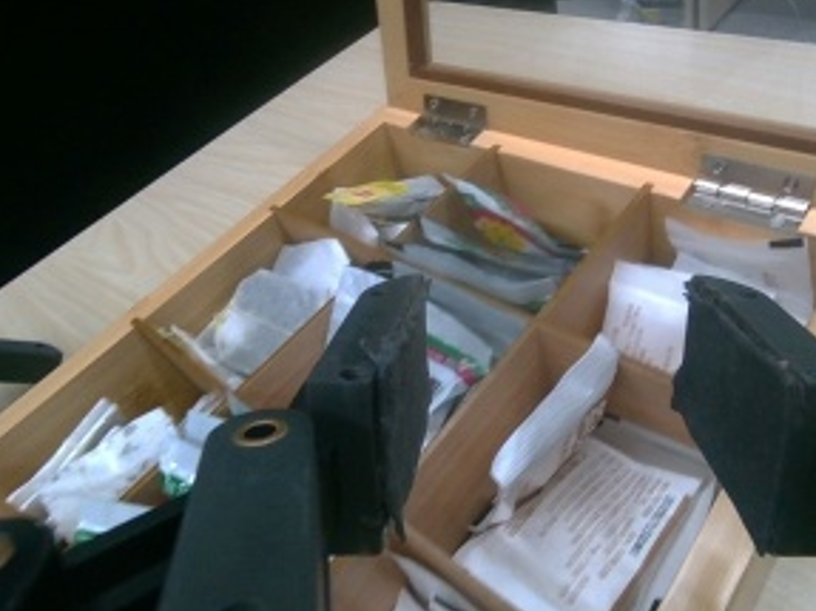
Of the left or right border of the picture, which does the wooden box seen at (635, 112) sit away from? Format: JSON

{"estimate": "left"}

If this picture were projected onto a screen, which side would the hinge seen at (757, 194) be on for the audience in front: right or left? Format: JSON

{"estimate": "right"}

